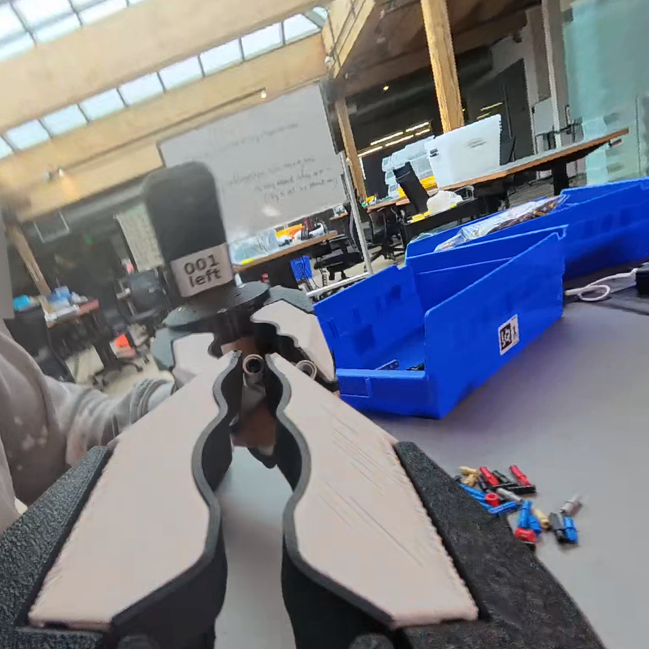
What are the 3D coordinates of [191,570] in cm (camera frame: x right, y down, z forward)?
(-2.0, 3.8, 6.2)

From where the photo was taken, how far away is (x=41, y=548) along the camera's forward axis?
0.202 ft

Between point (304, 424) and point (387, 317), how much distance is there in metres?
0.574

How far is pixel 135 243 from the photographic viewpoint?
245.7 cm

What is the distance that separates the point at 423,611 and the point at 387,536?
1.3 cm

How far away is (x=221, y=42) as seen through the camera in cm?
524.1

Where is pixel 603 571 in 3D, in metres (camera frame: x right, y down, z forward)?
(0.134, 0.122, 0.225)

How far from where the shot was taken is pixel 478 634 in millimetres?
59

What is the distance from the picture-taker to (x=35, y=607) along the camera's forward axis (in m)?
0.053

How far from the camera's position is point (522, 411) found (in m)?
0.399

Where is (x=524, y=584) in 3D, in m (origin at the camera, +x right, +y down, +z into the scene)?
(0.030, 0.040, 0.068)

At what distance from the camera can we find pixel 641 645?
186mm

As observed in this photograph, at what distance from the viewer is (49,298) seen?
15.392 ft

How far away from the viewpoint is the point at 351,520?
0.075m
